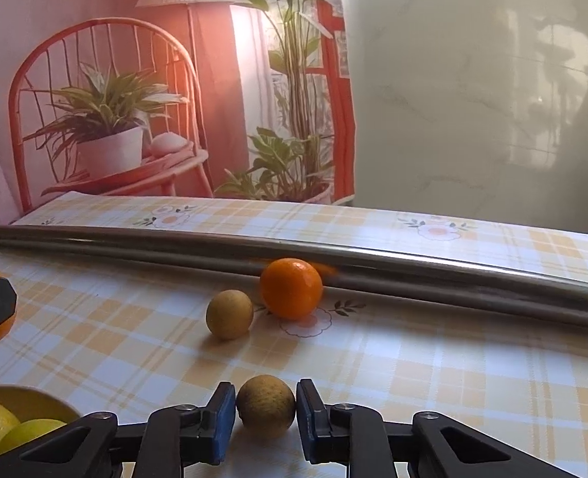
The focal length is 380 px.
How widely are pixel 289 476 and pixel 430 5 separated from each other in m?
1.30

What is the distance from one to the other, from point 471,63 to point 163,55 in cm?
91.3

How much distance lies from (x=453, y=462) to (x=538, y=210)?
1.38 meters

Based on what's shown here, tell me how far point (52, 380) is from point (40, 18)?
693 millimetres

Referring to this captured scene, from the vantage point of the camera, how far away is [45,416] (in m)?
0.14

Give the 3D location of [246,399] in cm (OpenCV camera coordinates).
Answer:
(-1.7, 5.7, 12.7)

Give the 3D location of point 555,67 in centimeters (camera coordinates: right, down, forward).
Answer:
(84.4, -59.2, 93.8)

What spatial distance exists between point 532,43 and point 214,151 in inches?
41.23

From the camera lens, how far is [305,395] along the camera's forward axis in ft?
0.39

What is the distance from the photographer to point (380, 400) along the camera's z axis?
0.17m

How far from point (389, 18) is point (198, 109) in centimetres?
72.0

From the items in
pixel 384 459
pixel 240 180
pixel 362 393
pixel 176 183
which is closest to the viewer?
pixel 384 459

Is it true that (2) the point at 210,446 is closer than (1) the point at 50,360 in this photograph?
Yes

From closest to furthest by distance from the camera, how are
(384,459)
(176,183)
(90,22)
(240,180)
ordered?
(384,459), (90,22), (176,183), (240,180)

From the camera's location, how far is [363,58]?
1138 mm

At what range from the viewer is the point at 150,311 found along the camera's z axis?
0.805ft

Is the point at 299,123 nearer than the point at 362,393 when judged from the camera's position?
No

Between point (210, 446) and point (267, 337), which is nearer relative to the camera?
point (210, 446)

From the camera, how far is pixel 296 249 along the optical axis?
0.25m

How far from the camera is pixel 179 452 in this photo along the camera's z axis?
6.8cm

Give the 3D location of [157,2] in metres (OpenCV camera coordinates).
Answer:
(-0.269, -0.513, 0.663)

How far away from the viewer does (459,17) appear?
992mm

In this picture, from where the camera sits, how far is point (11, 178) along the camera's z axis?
1.915 feet
